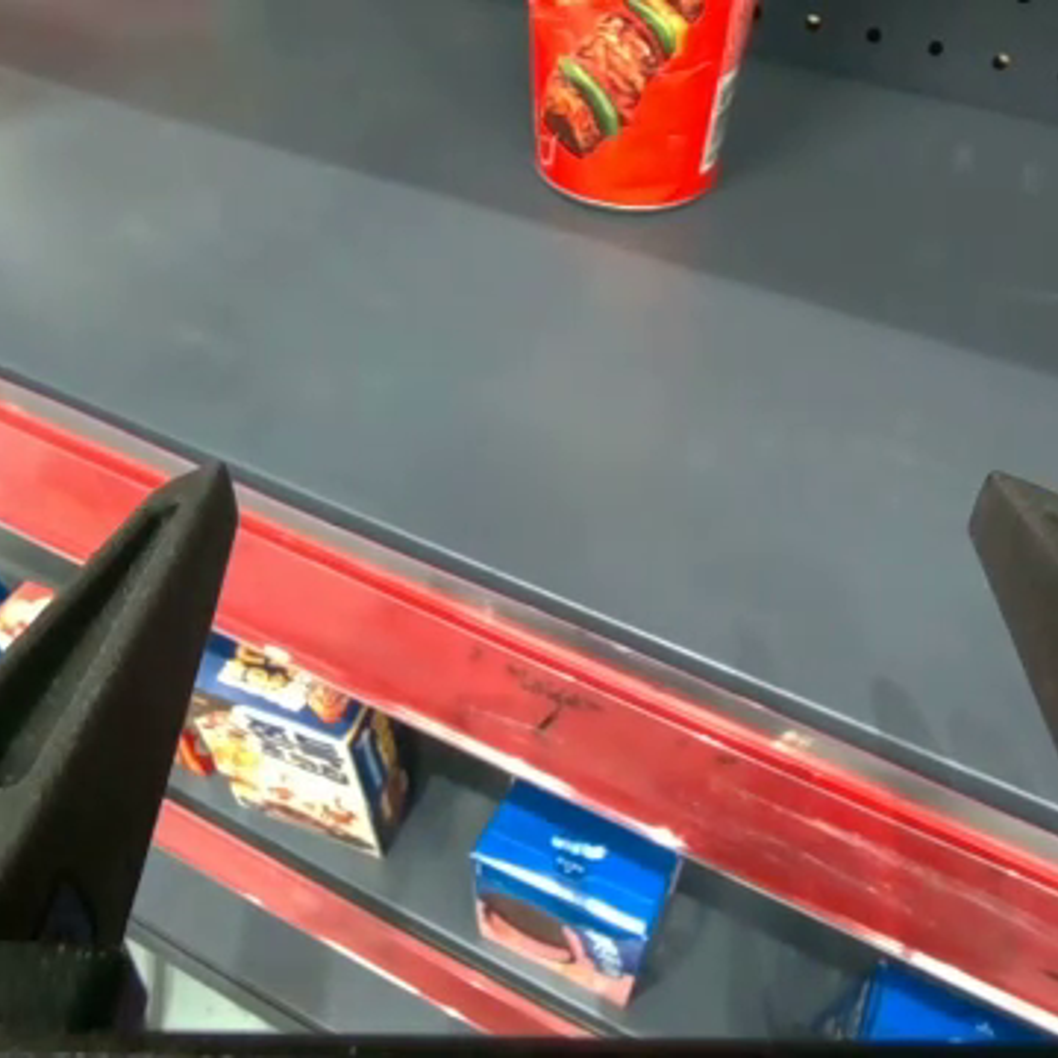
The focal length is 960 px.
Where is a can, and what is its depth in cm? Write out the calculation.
Location: (636, 57)
Edge pixels: (536, 104), (730, 104)
Size in the image = 730 − 536 = 194 px
Physical size ≈ 6.3 cm
Depth = focal length × physical size / size in the image = 960 × 6.3 / 194 = 31.2 cm
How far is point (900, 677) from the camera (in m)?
0.219
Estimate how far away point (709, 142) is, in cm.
31.9
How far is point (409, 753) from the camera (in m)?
0.567
